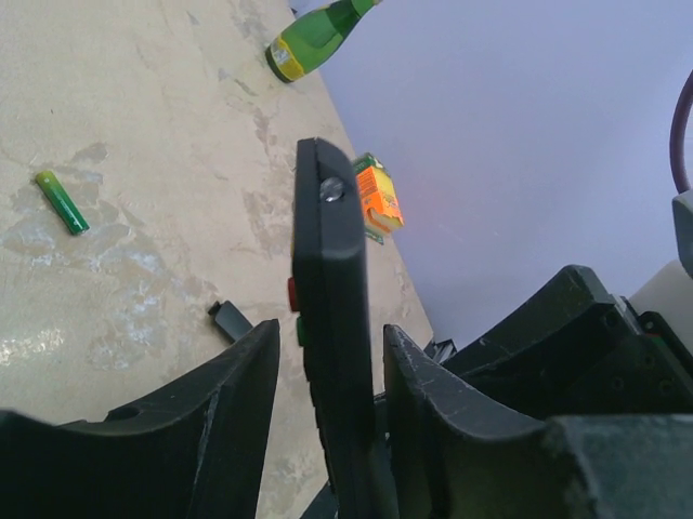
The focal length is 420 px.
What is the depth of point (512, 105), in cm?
71.3
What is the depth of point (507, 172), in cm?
73.0
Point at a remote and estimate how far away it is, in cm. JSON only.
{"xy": [330, 249], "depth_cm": 7.5}
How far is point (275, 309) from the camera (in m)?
0.424
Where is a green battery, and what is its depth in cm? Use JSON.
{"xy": [62, 201], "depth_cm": 26.8}
